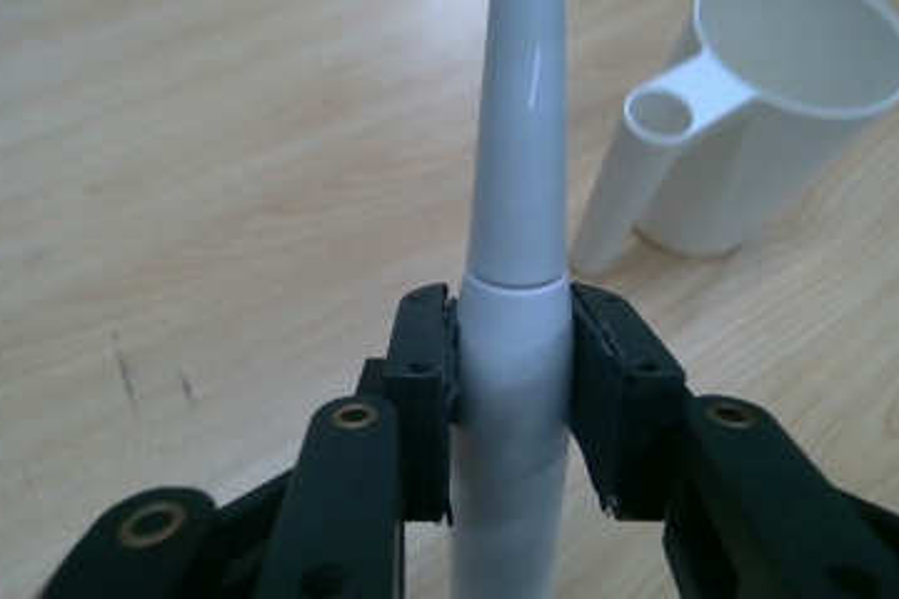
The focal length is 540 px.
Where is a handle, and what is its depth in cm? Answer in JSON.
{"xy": [695, 93], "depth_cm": 16.5}
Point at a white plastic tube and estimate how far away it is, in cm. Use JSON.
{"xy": [515, 328], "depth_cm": 9.0}
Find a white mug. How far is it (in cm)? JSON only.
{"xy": [792, 68], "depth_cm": 21.9}
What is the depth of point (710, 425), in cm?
6.8
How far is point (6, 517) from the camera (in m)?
0.197
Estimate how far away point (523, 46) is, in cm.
8.0
